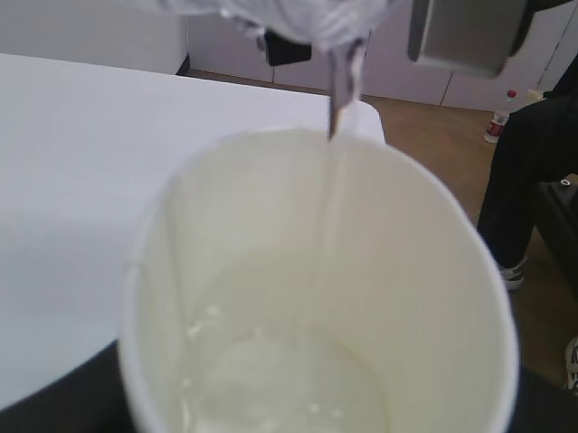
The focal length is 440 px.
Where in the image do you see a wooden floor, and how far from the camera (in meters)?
(424, 126), 2.024 meters

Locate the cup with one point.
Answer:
(433, 298)

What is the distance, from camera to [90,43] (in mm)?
1068

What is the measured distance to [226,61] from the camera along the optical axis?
2.10 m

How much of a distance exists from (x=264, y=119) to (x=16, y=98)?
22.9 cm

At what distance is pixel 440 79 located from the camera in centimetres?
212.6

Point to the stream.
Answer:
[333, 193]

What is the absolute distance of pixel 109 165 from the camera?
35.4 cm

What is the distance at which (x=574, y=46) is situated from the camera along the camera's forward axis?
198.2 centimetres

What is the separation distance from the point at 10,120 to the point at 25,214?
0.426ft

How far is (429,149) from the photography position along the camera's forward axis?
1.87 metres

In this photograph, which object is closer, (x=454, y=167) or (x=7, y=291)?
(x=7, y=291)

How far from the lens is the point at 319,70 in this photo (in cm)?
212.6

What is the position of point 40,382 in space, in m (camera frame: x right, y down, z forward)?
(-0.121, 0.081, 0.222)

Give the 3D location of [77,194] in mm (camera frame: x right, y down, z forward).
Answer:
(-154, -16, 325)

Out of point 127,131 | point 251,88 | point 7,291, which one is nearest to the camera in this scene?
point 7,291

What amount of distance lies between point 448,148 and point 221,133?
167.3 centimetres

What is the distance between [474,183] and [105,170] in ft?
5.32

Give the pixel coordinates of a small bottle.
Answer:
[498, 126]

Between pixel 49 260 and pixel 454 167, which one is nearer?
pixel 49 260

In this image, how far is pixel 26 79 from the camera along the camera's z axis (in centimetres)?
44.1
